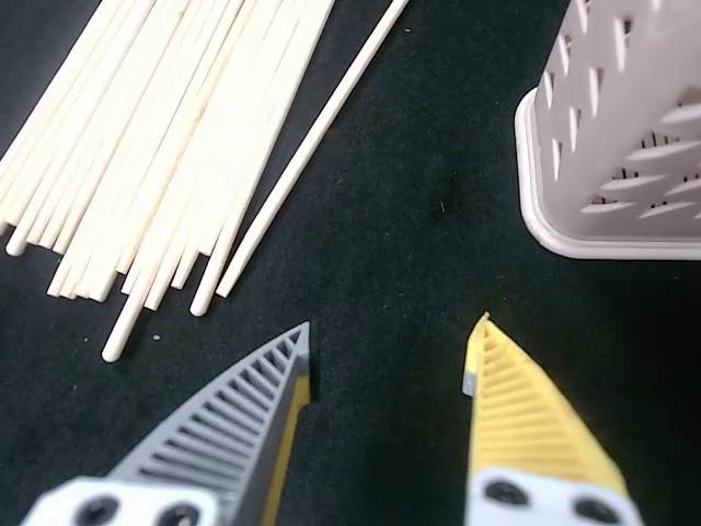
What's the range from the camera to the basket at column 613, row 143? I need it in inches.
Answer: 4.9
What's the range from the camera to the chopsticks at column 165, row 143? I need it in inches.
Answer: 8.0
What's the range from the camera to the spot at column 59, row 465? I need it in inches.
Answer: 6.5
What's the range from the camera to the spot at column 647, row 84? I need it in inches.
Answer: 4.2
